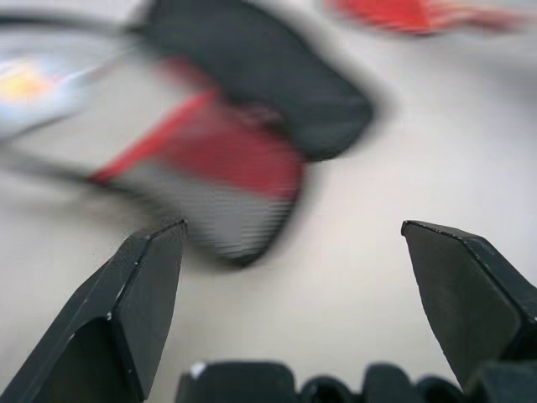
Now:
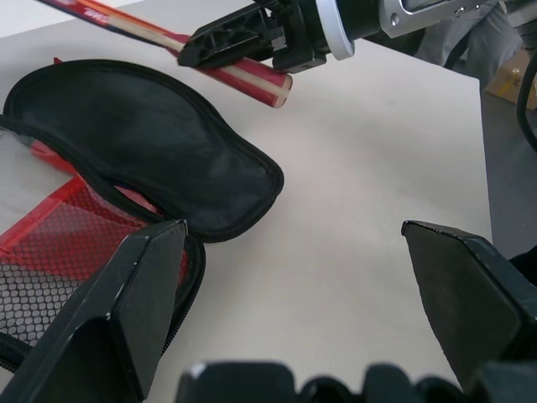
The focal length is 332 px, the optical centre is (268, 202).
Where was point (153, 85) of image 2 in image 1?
[249, 16]
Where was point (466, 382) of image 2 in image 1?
on the gripper
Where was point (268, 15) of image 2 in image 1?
out of view
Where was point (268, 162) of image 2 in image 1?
[361, 96]
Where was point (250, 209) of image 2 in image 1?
[345, 138]
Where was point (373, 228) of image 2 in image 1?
[465, 168]
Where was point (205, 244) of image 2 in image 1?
[303, 166]
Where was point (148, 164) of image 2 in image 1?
[249, 90]
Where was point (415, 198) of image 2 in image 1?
[512, 144]
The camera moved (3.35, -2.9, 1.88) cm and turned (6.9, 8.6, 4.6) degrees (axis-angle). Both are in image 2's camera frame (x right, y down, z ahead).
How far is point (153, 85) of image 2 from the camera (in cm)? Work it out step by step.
Match in image 1: (249, 16)
Lens distortion: small
With the camera's turn undone = (249, 16) rotated by (-6.9, -8.6, -4.6) degrees = (188, 66)
Shift in x = 188 - 153 = 35 px
Pixels from centre = 188 - 268 = -80 px
Depth = (focal length × move right - pixels from centre × move ahead) / shift = (332 × 3.35 - (-80) × 1.88) / 35 = (1112.2 - (-150.4)) / 35 = 1262.6 / 35 = 36.1 cm
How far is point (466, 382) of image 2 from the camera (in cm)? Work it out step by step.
Match in image 1: it moves with the camera, so can't triangulate
Depth ≈ 7.2 cm
